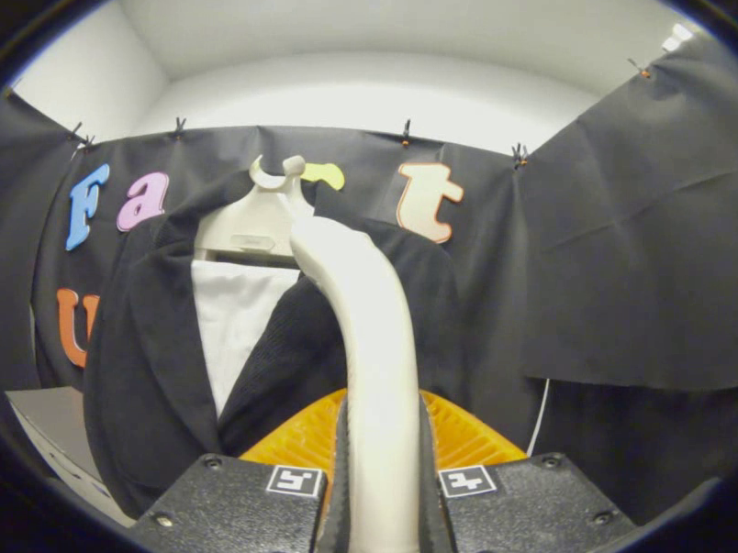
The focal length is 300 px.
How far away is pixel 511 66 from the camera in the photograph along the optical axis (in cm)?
98.6

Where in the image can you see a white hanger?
(255,223)

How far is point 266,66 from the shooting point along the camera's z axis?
3.370 feet

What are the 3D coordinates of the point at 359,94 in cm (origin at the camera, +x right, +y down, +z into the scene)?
(-5.2, -81.3, 94.6)

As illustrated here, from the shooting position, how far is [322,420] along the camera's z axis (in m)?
0.10

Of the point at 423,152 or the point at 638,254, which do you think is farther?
the point at 423,152

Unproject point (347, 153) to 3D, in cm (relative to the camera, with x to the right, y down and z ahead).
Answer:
(-7.1, -42.7, 82.5)

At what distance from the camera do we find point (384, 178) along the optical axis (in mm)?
822

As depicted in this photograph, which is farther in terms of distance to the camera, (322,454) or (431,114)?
(431,114)

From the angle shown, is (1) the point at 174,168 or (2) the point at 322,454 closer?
(2) the point at 322,454

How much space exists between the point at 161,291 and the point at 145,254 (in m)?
0.07

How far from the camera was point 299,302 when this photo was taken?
233 millimetres

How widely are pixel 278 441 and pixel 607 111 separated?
2.774ft

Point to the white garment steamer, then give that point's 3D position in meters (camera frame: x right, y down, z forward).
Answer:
(370,351), at (0.000, 0.033, 0.112)

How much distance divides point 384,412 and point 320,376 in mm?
146

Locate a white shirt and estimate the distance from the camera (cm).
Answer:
[233,324], 24.7 cm

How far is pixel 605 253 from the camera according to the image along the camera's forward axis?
45.7 cm

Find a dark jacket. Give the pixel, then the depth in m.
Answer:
(159, 370), 0.205 m

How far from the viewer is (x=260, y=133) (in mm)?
803

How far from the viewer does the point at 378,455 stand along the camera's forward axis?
8.3cm

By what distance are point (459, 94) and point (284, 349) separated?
127.3cm
